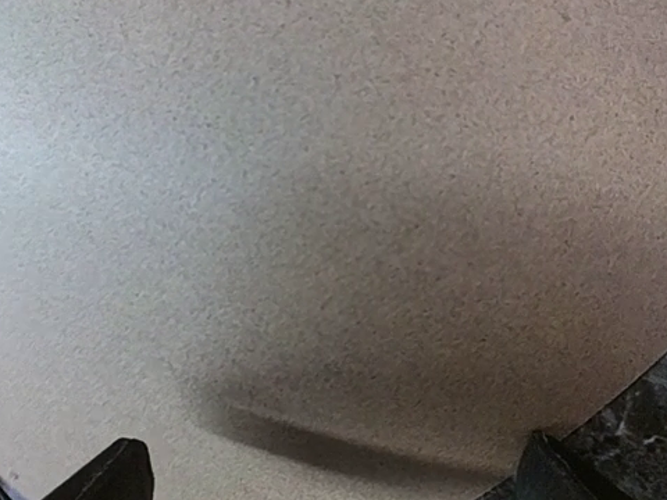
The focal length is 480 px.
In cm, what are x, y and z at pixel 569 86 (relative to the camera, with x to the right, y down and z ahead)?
(4.5, -3.1, 7.9)

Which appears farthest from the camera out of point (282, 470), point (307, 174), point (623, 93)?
point (282, 470)

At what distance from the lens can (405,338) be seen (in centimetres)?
10.3

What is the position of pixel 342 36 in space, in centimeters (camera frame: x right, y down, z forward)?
(0.2, -4.3, 8.9)

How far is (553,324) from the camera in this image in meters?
0.091

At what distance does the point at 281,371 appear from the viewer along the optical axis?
11.6cm

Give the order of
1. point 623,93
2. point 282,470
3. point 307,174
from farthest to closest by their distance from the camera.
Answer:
point 282,470
point 307,174
point 623,93

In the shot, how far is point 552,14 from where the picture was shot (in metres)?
0.076

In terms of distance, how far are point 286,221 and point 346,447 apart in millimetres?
60

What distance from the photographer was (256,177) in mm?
104

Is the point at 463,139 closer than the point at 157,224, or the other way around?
the point at 463,139

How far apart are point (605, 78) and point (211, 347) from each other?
0.365 feet

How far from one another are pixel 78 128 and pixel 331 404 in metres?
0.102

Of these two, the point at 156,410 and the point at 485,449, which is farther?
the point at 156,410

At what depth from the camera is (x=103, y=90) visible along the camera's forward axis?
11.2cm

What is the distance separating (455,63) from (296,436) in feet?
0.320

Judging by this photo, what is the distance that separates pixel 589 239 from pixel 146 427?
0.136m

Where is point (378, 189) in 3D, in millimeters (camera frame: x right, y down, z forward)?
(9, -12, 96)

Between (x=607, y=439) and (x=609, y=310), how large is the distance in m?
0.029

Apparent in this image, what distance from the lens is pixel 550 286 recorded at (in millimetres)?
90

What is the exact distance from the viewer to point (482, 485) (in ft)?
0.343

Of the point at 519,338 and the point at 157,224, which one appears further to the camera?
the point at 157,224

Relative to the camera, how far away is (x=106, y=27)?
106 millimetres
